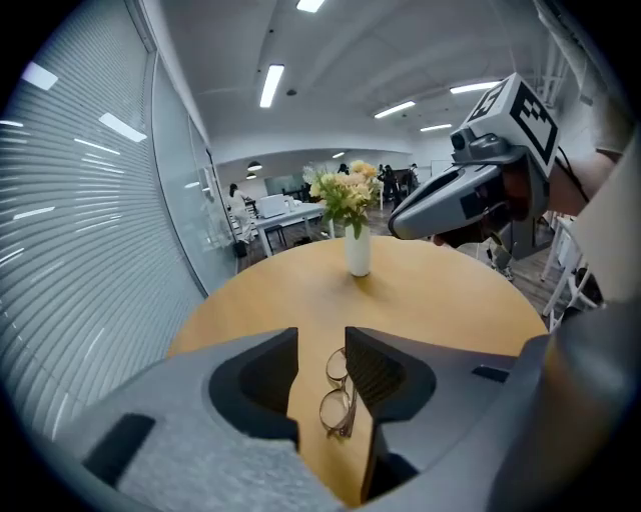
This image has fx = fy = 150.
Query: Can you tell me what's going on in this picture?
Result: A gripper is poised over a pair of glasses on a round wooden table with a vase of flowers, while a second hand-held gripper is raised on the right in a bright office.
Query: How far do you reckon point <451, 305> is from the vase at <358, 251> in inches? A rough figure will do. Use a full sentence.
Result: The distance separating point <451, 305> and the vase at <358, 251> is roughly 11 in.
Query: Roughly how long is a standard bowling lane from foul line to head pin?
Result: About 18.3 metres (60 feet)
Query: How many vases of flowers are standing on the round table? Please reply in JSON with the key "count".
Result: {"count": 1}
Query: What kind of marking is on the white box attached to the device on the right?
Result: A black-and-white square marker pattern
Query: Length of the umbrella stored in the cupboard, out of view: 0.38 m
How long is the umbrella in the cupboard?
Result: The umbrella in the cupboard is 0.38 m long.
